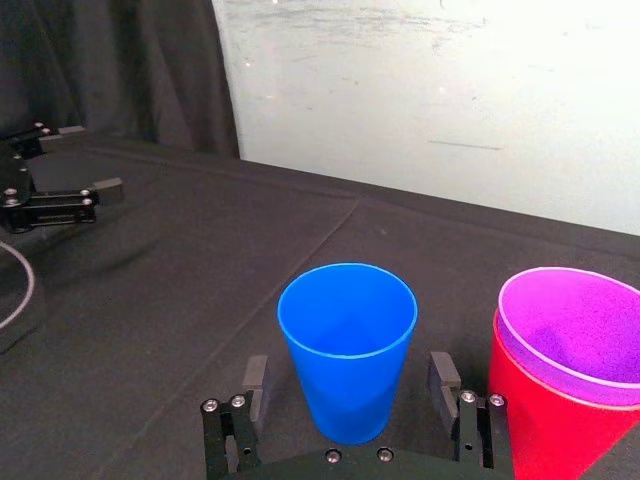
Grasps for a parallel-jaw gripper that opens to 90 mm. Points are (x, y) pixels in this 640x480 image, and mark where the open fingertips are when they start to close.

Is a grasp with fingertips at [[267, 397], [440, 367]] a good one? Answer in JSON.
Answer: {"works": true}

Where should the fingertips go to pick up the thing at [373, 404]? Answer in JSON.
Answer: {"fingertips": [[262, 349], [432, 346]]}

